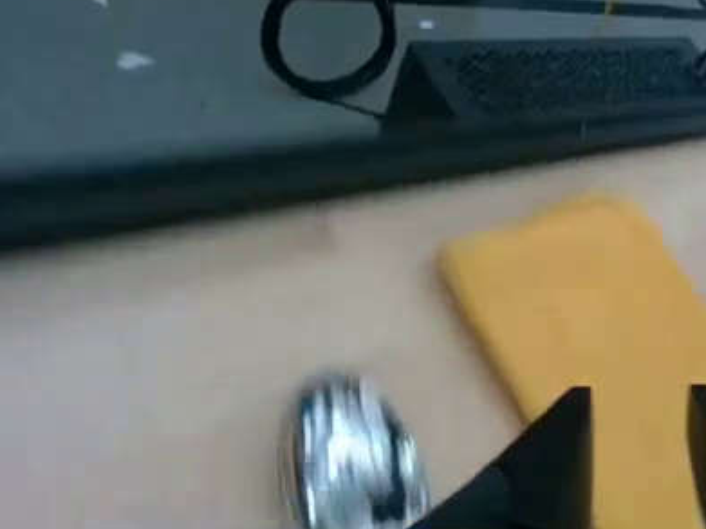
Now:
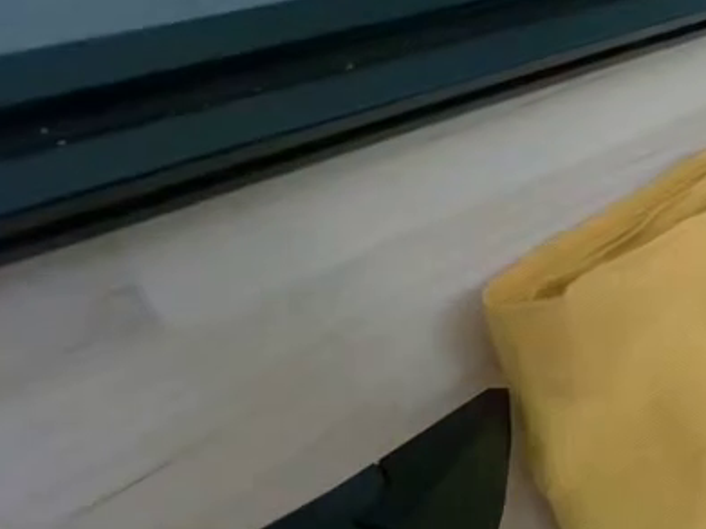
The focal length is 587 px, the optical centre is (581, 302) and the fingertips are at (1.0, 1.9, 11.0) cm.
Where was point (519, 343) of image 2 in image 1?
[467, 267]
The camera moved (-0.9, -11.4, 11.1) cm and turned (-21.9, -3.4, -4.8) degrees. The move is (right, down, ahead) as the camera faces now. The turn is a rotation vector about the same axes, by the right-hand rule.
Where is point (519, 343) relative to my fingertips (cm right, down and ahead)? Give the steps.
Match in image 1: (467, 267)
Lens distortion: small
With the camera's turn undone = (467, 267) rotated by (21.9, 3.4, 4.8) degrees = (507, 17)
Shift in y = 17 - 343 = -326 px
Pixels from centre = 17 - 302 = -285 px
Depth = (focal length · move down - pixels from centre · move ahead) / shift = (587 · (-11.4) - (-285) · 11.1) / (-326) = (-6691.8 - (-3163.5)) / (-326) = -3528.3 / (-326) = 10.8 cm
Right of the camera = (x - centre x) · depth / focal length = (519 - 581) · 10.8 / 587 = -1.1 cm
Down from the camera = (y - centre y) · depth / focal length = (343 - 302) · 10.8 / 587 = 0.8 cm
From the fingertips = (right, down, depth) - fingertips = (-1.1, 0.8, 10.8) - (1.0, 1.9, 11.0) = (-2.1, -1.1, -0.2) cm
Between the fingers? maybe
